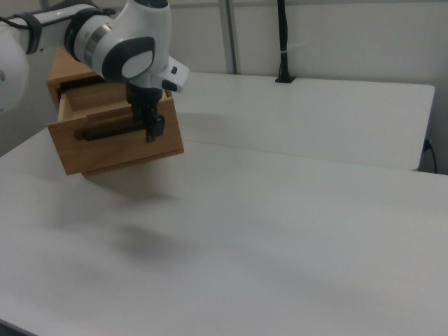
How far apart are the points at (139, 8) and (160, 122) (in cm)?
26.4
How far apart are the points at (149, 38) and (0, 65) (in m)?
0.279
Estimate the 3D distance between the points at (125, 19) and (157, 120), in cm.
24.5
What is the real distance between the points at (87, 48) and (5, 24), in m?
0.130
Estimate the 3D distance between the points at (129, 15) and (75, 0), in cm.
11.1
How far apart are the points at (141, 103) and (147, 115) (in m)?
0.039
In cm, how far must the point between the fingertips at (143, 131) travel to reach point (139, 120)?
3.3
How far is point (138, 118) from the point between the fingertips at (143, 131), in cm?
3.5
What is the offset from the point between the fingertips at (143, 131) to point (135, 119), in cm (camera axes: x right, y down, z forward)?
-2.1, -2.9, 0.2
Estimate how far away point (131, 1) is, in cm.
73.1
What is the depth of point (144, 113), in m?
0.940
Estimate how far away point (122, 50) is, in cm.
71.5
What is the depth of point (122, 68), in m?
0.729
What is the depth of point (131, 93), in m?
0.896
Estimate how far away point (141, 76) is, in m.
0.837
